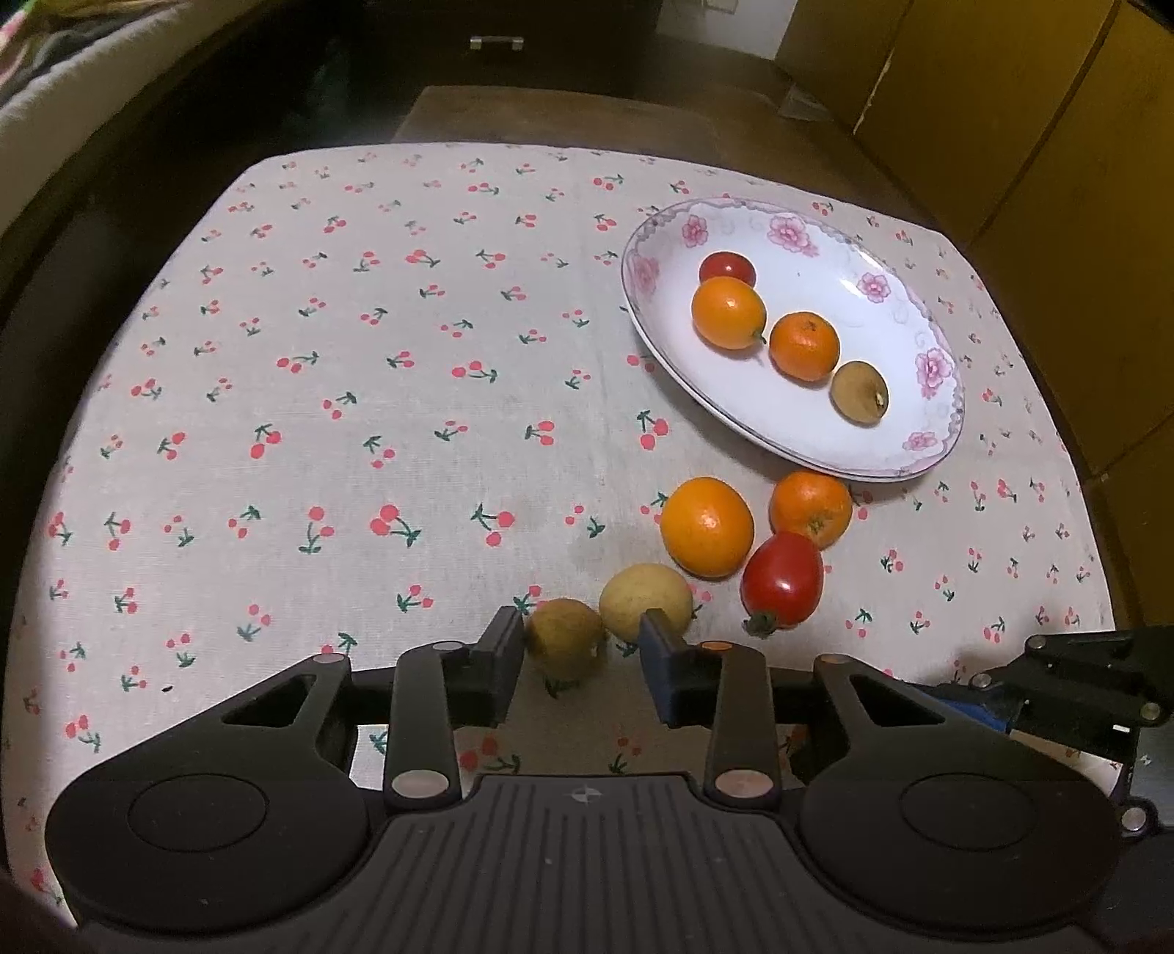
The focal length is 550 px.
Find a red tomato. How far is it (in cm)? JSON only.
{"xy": [782, 580], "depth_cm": 18.1}
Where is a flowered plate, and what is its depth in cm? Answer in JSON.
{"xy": [910, 346], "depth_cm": 26.3}
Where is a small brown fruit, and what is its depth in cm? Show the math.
Location: (566, 637)
Opposite edges: (547, 602), (586, 679)
Span in pixels = √((586 − 547)² + (679 − 602)²) = 86 px
Real span ≈ 2.8 cm
Distance from the camera = focal length × real span ÷ span in pixels = 550 × 2.8 ÷ 86 = 17.9 cm
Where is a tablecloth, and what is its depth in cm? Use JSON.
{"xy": [294, 441], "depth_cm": 19.9}
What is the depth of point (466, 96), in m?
0.391
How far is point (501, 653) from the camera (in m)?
0.114
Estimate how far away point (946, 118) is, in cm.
62.4
